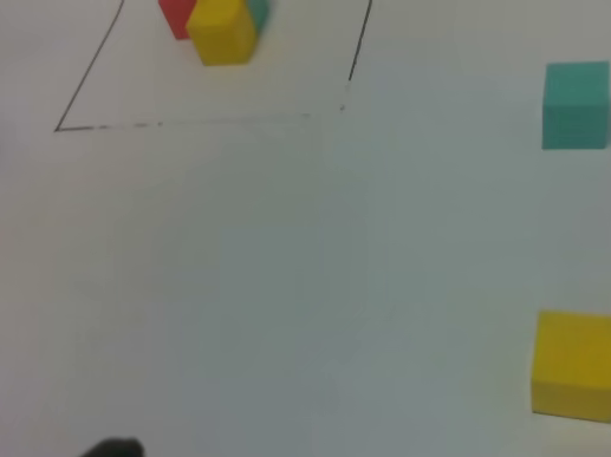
To pick up the teal block at 574,105, how wide is it across, in centimetres?
Answer:
It's about 4.0 cm across.
Find the distance between the yellow block at 578,365 and the camera. In centimetres, please.
Answer:
That's 35.1 cm.
At what distance from the camera does the teal block at 574,105 appear, in centimetres?
Answer:
Depth: 45.0 cm.
